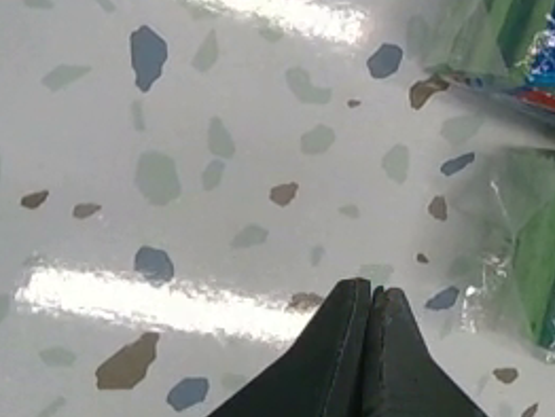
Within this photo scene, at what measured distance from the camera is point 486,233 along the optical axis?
13.45 inches

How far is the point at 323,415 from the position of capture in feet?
0.289

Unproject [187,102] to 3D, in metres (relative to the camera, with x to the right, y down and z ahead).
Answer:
(-0.030, -0.037, 0.295)

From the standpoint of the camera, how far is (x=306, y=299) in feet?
1.063

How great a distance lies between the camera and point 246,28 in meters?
0.296

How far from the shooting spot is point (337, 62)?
0.308 meters

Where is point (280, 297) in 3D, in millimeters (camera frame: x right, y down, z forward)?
(2, 33, 321)

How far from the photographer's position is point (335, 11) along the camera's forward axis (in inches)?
11.95

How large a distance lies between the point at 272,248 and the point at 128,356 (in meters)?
0.063

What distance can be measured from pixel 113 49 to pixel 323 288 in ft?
0.387

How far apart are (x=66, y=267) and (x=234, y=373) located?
0.074m

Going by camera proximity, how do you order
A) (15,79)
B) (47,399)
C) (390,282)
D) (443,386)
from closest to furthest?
(443,386) → (15,79) → (47,399) → (390,282)

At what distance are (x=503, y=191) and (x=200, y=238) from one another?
0.373 feet

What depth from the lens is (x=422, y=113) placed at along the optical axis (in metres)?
0.323

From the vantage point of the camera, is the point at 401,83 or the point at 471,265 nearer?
the point at 401,83

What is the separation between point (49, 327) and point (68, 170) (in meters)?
0.054

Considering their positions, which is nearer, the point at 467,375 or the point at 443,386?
the point at 443,386

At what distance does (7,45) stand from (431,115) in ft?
0.505

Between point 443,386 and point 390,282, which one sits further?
point 390,282

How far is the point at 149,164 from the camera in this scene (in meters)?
0.296

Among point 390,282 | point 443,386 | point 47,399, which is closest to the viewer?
point 443,386

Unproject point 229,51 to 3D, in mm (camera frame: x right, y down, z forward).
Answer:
(-16, -55, 296)

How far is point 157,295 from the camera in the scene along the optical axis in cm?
30.7
